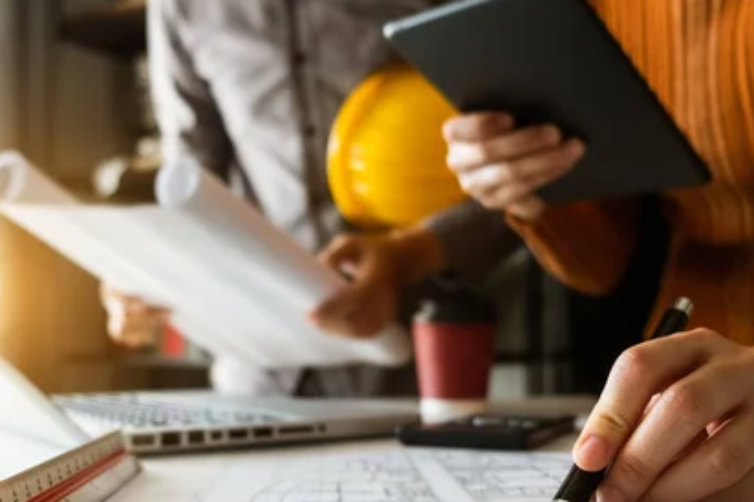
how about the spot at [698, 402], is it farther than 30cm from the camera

Yep.

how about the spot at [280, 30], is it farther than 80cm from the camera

Yep.

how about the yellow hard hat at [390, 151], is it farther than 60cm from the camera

Yep.

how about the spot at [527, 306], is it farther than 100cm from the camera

Yep.

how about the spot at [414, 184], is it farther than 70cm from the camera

Yep.

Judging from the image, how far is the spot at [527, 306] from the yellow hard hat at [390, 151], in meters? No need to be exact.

About 0.61m apart.

